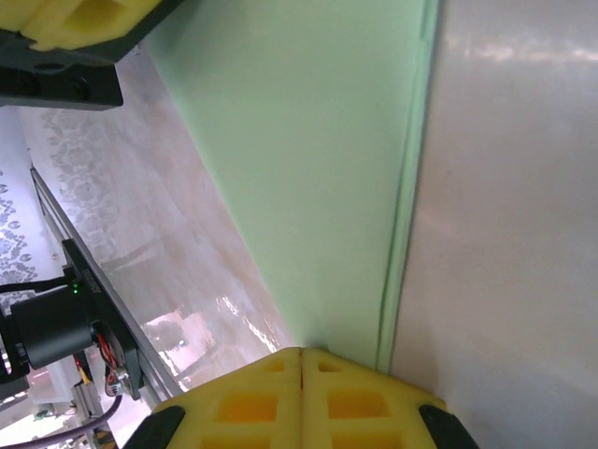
- For the point at (95, 307) and the point at (14, 250), which is farther from the camera?
- the point at (14, 250)
- what is distance between the point at (14, 250) and the point at (150, 144)
Answer in m. Round it.
- 0.58 m
- What depth does the camera see the point at (150, 144) at? Answer in m. Round it.
- 0.14 m
